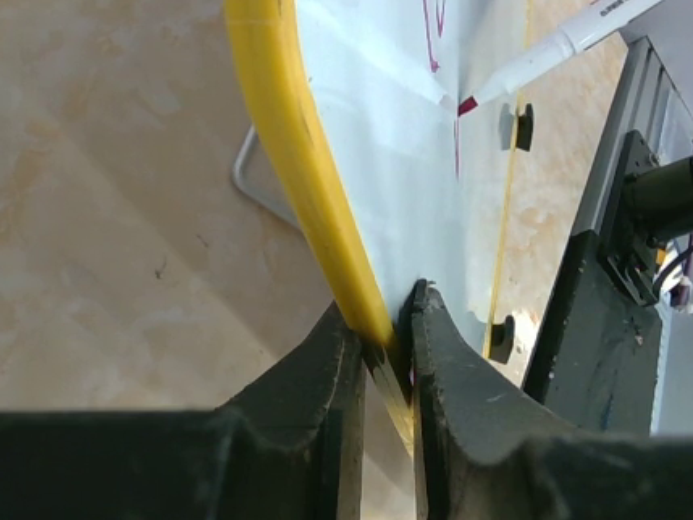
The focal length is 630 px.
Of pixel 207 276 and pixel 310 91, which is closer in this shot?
pixel 310 91

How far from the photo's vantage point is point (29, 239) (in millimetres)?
204

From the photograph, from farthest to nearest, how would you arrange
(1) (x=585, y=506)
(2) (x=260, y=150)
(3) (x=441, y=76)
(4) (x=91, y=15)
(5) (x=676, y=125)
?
(5) (x=676, y=125)
(2) (x=260, y=150)
(4) (x=91, y=15)
(3) (x=441, y=76)
(1) (x=585, y=506)

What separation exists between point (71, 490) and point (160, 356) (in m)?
0.20

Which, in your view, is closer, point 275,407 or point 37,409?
point 275,407

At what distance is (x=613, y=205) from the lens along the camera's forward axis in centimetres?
51.0

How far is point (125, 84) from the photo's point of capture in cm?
24.0

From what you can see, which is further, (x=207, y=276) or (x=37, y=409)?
(x=207, y=276)

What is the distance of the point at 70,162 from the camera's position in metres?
0.22

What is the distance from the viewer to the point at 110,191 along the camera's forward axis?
0.23m

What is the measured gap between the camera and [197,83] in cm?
26.3

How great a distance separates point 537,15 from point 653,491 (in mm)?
573

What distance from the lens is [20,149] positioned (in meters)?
0.21

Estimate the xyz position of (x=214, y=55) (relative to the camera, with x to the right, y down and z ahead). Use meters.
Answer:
(-0.057, -0.089, 0.272)

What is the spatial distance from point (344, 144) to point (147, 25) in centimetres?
19.7

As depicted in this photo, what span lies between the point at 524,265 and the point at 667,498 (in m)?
0.39

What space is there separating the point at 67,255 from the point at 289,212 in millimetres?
96

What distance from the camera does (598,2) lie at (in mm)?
161

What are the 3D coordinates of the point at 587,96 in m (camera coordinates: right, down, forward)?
(0.222, -0.152, 0.563)

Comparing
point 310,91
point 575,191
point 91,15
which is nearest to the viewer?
point 310,91

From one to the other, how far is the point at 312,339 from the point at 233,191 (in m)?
0.16

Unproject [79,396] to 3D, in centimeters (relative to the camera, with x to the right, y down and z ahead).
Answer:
(-8.3, 4.2, 20.4)

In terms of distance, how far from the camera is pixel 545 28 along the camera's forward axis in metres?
0.54
